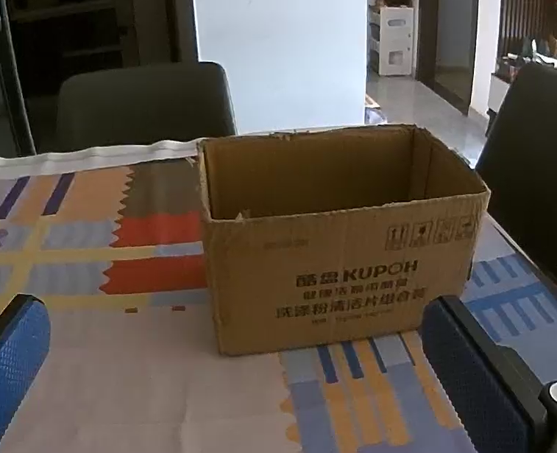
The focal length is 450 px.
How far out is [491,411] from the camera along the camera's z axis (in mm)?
78

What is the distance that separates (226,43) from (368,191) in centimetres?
112.6

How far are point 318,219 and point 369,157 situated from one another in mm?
169

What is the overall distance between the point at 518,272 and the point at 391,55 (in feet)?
11.26

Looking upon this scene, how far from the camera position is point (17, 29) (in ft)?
4.97

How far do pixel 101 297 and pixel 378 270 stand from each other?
0.952ft

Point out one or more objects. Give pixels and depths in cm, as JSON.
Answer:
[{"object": "open brown cardboard box", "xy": [340, 236], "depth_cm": 33.0}]

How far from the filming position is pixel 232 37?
1.41 metres

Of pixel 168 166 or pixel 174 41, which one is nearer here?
pixel 168 166

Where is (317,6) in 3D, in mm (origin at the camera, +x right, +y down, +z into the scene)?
(143, -731, 1389)

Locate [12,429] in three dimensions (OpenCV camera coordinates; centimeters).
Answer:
(-21.9, 18.3, 31.1)

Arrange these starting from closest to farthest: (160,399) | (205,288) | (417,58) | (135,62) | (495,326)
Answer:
1. (160,399)
2. (495,326)
3. (205,288)
4. (135,62)
5. (417,58)

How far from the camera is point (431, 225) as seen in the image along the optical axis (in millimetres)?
339

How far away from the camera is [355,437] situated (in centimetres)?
32.7

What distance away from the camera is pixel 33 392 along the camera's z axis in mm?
347

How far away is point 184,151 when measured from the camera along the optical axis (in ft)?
2.50

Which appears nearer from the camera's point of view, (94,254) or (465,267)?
(465,267)

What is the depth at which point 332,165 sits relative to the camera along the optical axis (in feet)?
1.50
